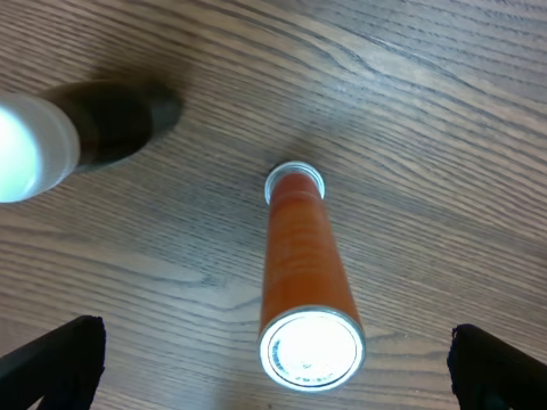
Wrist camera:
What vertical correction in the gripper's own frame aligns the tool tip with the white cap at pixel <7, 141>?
Up: 4.5 cm.
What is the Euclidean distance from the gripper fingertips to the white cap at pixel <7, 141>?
8.8 cm.
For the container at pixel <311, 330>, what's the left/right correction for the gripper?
Right: 0.9 cm.
